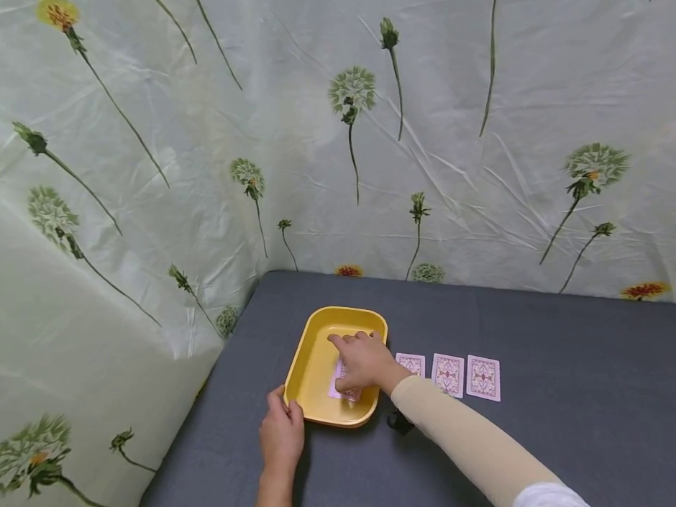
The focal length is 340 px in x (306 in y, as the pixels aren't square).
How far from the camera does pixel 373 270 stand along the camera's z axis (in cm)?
83.6

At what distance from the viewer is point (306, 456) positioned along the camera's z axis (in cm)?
54.7

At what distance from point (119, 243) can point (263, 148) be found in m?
0.30

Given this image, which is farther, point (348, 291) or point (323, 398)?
point (348, 291)

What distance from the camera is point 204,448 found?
586mm

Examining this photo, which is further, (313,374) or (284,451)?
(313,374)

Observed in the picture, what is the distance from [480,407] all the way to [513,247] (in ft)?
1.14

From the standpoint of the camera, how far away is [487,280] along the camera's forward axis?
2.584 ft

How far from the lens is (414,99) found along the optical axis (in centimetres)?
53.1

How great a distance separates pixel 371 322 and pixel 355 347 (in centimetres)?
11.8

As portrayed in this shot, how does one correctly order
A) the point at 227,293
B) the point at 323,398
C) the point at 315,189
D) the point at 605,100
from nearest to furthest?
the point at 605,100 → the point at 323,398 → the point at 315,189 → the point at 227,293

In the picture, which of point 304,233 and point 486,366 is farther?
point 304,233

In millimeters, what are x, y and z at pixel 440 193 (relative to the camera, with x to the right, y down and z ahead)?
(193, -126, 636)

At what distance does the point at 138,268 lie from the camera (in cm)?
52.3

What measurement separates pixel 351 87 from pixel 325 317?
0.46 m

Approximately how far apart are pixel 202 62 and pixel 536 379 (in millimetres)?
828

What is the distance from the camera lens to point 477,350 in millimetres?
665

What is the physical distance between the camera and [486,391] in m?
0.61

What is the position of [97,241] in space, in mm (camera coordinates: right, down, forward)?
(-324, -18, 449)

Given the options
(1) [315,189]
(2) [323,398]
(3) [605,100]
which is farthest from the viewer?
(1) [315,189]

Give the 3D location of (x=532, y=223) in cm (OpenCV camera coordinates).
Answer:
(36.6, -6.2, 63.9)

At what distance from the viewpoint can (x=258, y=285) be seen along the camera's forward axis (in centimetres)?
88.6

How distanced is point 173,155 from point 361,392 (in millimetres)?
581
